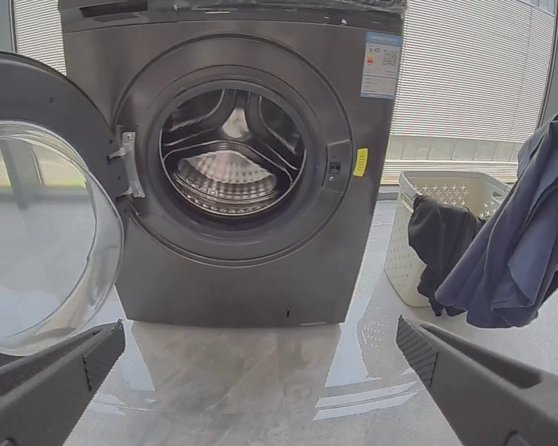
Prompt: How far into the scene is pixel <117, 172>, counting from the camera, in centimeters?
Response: Maybe 44.4 cm.

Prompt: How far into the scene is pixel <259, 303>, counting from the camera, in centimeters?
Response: Maybe 71.0 cm.

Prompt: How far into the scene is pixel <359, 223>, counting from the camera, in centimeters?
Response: Maybe 60.5 cm.

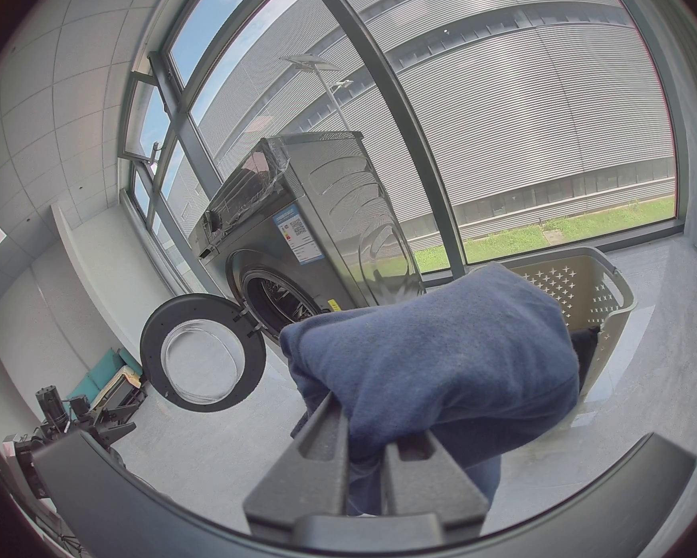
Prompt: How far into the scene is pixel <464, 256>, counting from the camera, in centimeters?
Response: Maybe 100.7 cm.

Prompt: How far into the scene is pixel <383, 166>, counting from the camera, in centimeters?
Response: Maybe 92.2 cm.

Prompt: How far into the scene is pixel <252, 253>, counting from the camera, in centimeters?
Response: Maybe 48.5 cm.

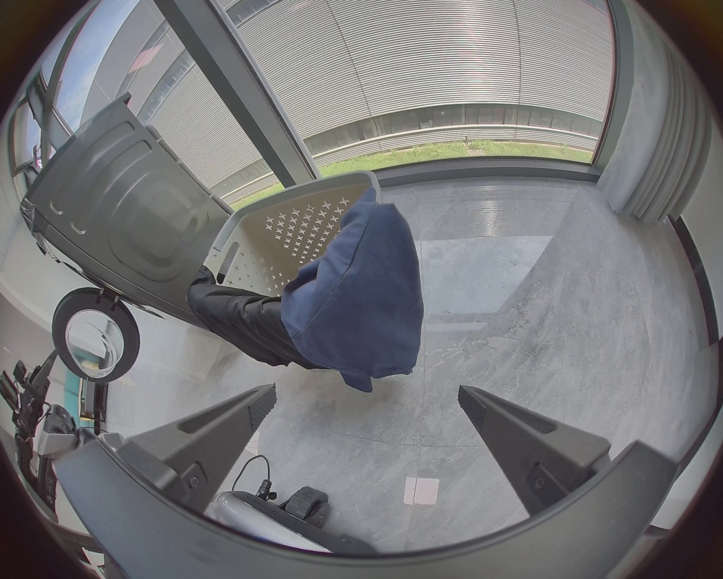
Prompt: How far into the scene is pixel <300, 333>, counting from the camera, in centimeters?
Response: Maybe 20.1 cm.

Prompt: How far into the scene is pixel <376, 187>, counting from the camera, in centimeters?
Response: Maybe 27.8 cm.

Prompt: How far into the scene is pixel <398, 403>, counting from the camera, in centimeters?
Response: Maybe 43.8 cm.

